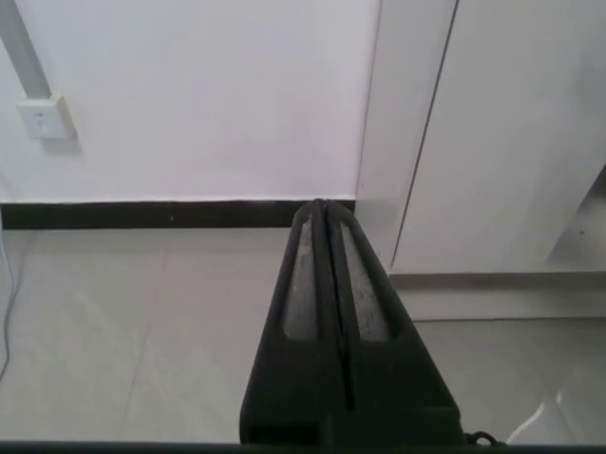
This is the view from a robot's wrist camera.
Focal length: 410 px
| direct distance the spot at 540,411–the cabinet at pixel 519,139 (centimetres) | 39.9 |
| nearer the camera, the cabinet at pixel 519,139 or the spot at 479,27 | spot at 479,27 |
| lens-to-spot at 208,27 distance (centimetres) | 58.3 |
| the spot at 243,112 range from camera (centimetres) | 66.7 |
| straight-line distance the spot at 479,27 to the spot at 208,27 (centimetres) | 37.4 |
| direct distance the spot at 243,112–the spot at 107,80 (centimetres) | 20.8 |
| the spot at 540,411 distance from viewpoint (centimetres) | 59.3 |
